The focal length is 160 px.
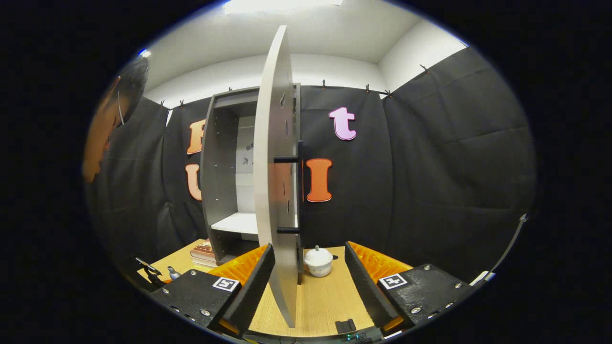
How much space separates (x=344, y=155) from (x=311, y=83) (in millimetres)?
343

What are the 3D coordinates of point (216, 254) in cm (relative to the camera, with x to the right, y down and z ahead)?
(-16.7, 16.5, 21.3)

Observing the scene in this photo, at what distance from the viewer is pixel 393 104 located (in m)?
0.411

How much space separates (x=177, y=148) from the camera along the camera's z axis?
1.410ft

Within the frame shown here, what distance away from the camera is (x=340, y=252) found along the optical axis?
0.365 m

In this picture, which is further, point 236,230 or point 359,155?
point 359,155

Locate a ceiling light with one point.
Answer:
[282, 5]

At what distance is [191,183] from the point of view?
432 millimetres

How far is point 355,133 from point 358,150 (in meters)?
0.060

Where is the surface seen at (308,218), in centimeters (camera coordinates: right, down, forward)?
(0.4, 13.7, 42.2)

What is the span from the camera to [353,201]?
1.376 feet

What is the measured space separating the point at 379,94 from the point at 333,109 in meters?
0.214

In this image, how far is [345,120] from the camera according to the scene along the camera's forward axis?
416 mm

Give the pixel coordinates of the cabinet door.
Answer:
(272, 181)

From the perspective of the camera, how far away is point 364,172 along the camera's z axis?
419 mm

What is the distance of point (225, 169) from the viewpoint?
275mm

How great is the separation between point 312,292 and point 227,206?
255mm

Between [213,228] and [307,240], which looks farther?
[307,240]

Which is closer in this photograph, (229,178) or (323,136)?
(229,178)
